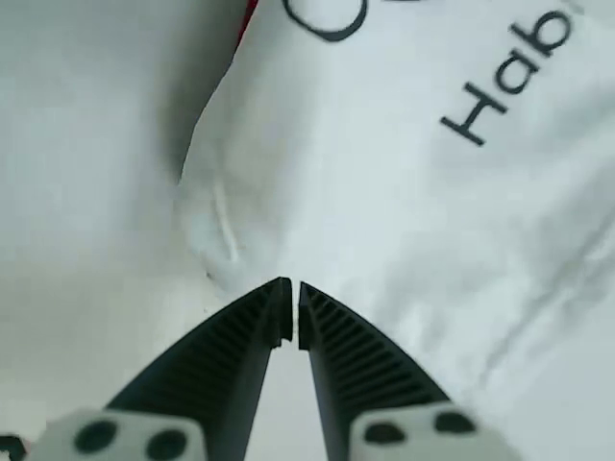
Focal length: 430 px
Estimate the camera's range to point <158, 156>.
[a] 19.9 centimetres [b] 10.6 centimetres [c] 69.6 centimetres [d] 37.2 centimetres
a

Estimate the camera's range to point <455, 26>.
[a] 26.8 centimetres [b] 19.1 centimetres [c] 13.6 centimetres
c

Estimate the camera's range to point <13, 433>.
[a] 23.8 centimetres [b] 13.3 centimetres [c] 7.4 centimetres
a

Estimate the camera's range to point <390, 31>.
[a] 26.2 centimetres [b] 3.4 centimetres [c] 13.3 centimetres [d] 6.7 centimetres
c

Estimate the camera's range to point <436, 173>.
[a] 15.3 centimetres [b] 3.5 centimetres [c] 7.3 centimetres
a

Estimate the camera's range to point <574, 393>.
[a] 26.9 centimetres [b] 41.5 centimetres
a

